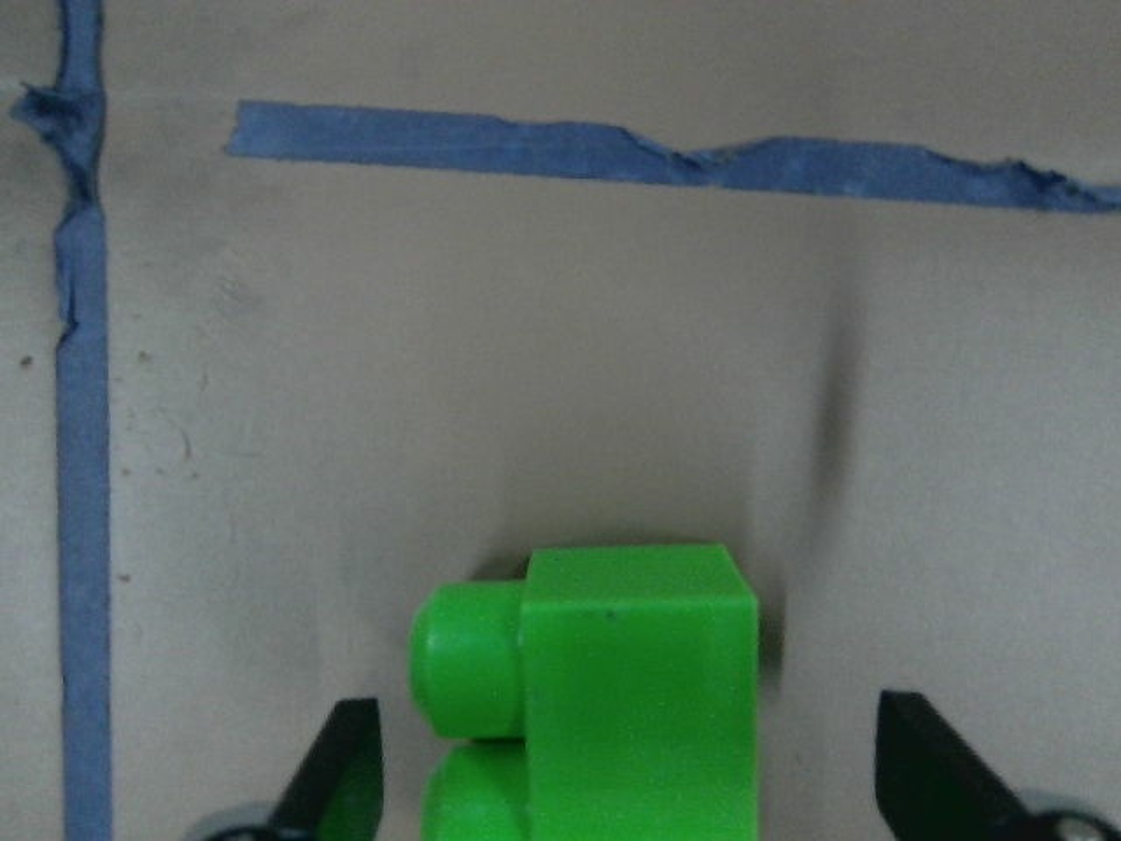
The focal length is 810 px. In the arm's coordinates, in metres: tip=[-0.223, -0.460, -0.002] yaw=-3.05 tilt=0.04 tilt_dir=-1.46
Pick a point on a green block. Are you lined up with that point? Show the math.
Green block: pixel (613, 661)
Where the gripper would land: (623, 713)
Gap right in the picture: about -0.003 m
Gap up in the picture: about 0.020 m
Picture right, in the arm's axes = (cos(yaw), sin(yaw)) = (cos(-3.05), sin(-3.05)) = (-0.996, -0.091)
Picture up, in the arm's axes = (-sin(yaw), cos(yaw)) = (0.091, -0.996)
Move = gap right * picture right + gap up * picture up = -0.003 * (-0.996, -0.091) + 0.020 * (0.091, -0.996) = (0.005, -0.020) m
Goal = tip + move = (-0.223, -0.460) + (0.005, -0.020) = (-0.218, -0.480) m
Length of the move = sqrt(0.005^2 + (-0.020)^2) = 0.021 m
Lined up (within 0.02 m)? 0.021 >= 0.02, so no
